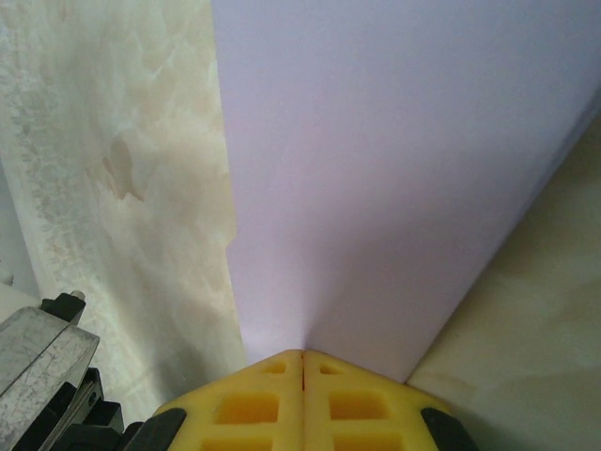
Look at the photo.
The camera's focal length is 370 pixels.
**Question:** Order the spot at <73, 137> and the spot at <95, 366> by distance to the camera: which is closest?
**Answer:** the spot at <73, 137>

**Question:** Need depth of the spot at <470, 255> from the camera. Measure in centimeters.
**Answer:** 6.1 cm

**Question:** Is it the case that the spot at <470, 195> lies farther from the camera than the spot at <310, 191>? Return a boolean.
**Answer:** false

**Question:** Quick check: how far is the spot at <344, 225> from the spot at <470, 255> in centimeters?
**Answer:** 2.6 cm

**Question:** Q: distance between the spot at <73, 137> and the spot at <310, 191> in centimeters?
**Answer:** 18.3 cm

